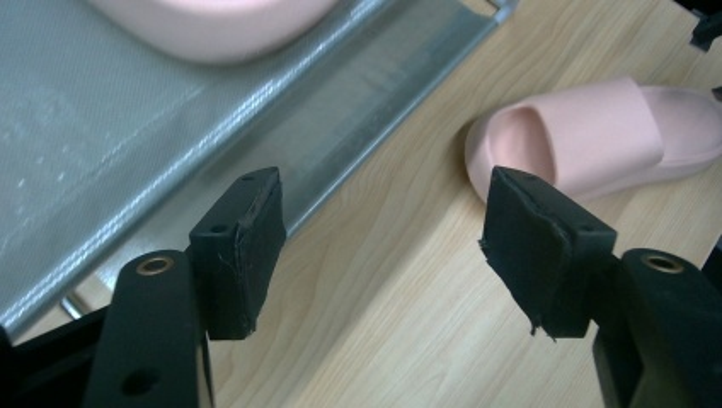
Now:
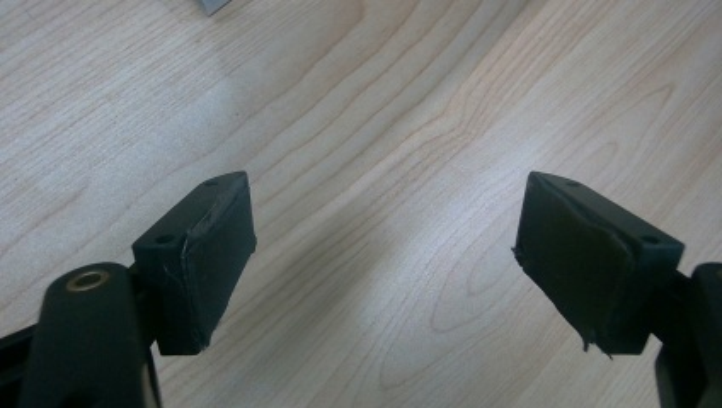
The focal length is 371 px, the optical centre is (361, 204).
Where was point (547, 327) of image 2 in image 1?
out of view
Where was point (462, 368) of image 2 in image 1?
out of view
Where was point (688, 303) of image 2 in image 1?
on the gripper
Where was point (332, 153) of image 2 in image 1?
out of view
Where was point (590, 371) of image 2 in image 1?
out of view
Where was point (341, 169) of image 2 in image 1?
out of view
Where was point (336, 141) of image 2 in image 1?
out of view
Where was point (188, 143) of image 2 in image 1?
out of view
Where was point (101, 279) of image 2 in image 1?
on the gripper
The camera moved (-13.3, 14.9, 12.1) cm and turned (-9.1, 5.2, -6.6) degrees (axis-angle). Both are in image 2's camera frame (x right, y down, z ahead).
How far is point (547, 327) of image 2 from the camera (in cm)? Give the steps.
Same point in image 1: out of view, so can't triangulate
Depth by eye ≈ 15.9 cm
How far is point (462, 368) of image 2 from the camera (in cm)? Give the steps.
Same point in image 1: out of view, so can't triangulate
Depth by eye ≈ 15.0 cm
